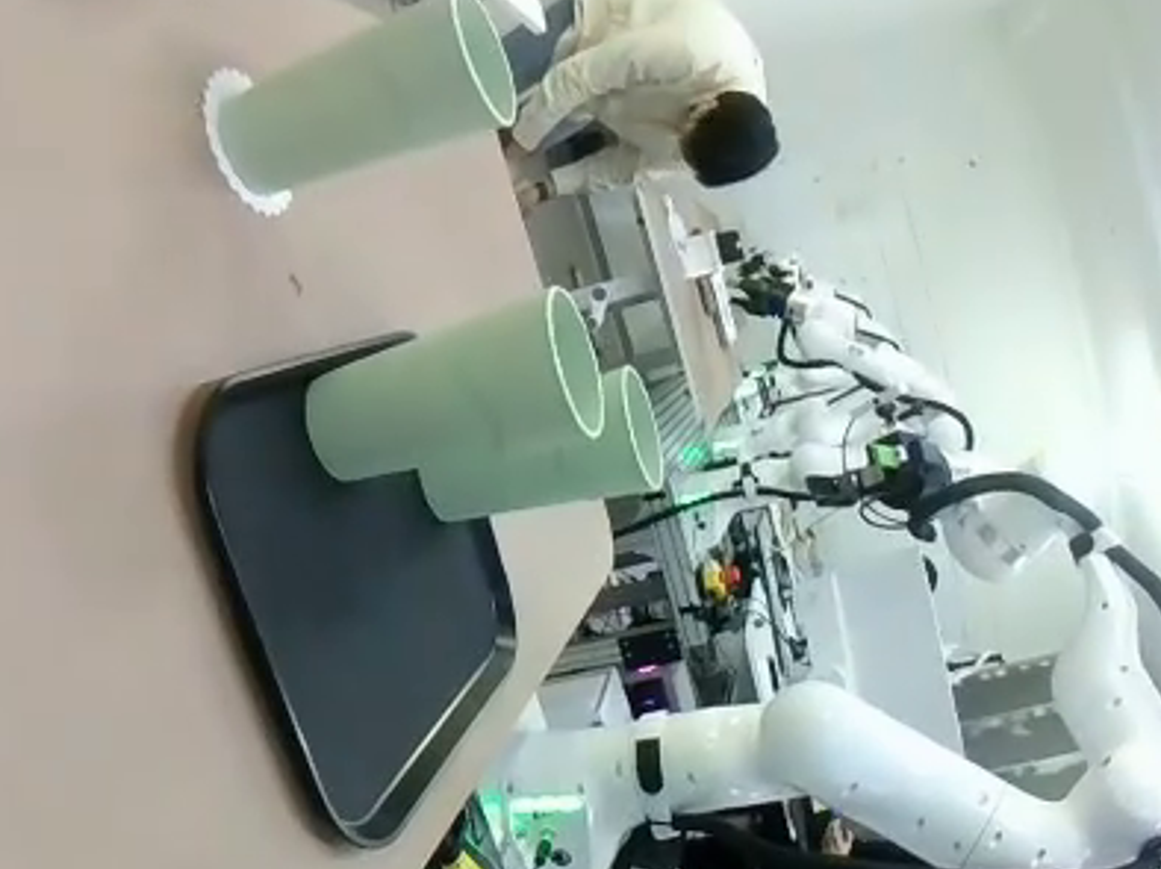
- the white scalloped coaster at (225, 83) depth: 57.2 centimetres
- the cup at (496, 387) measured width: 7.3 centimetres
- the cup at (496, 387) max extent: 17.0 centimetres
